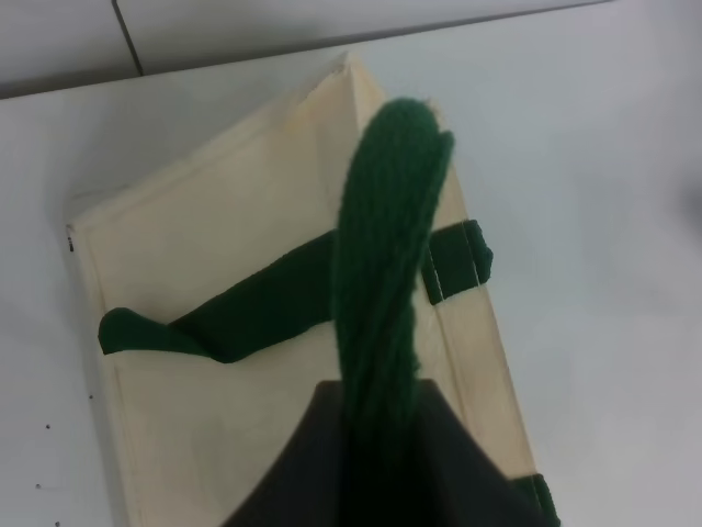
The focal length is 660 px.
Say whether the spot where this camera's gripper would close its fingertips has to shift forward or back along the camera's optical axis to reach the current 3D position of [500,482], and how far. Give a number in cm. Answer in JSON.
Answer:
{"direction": "back", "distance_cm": 3.6}

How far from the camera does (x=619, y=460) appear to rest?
0.44m

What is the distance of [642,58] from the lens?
19.04 inches

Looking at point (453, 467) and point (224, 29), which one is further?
point (224, 29)

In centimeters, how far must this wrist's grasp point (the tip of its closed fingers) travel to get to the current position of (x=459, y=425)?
2.4

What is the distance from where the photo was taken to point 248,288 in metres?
0.38

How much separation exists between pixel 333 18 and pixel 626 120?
0.22 meters

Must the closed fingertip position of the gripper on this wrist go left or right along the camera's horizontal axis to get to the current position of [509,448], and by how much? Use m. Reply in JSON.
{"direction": "right", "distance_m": 0.094}

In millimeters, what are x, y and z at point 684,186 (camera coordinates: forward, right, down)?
(473, 231, -57)

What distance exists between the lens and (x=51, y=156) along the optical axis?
42.0cm

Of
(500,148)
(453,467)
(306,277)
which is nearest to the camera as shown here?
(453,467)

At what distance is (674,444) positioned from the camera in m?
0.44

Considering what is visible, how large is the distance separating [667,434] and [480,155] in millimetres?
222

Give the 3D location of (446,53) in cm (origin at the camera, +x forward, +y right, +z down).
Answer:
(46.4, 6.2, -14.9)

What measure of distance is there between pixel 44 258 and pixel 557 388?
1.096 feet

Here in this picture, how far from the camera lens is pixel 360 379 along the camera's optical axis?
0.315 feet

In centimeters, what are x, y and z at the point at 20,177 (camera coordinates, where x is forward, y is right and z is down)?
(41.5, -20.8, -5.6)

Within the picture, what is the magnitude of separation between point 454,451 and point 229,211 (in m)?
0.33

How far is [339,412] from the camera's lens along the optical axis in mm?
105

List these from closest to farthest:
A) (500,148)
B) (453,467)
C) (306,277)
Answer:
1. (453,467)
2. (306,277)
3. (500,148)

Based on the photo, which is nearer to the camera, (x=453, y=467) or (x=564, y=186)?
(x=453, y=467)

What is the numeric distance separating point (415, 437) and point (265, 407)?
1.011ft

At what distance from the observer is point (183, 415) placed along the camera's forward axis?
1.312 feet

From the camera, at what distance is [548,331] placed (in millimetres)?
443

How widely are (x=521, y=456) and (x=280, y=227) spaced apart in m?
0.21

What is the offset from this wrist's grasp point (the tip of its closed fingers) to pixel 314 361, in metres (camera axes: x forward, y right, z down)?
(0.266, -0.029, 0.025)
